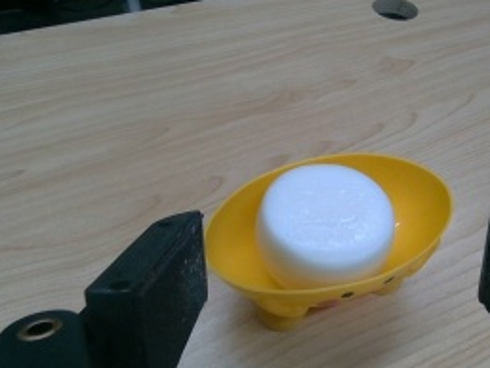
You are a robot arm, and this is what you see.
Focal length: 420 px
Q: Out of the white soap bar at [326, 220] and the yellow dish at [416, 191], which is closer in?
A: white soap bar
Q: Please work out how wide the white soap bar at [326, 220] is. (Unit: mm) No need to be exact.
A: 62
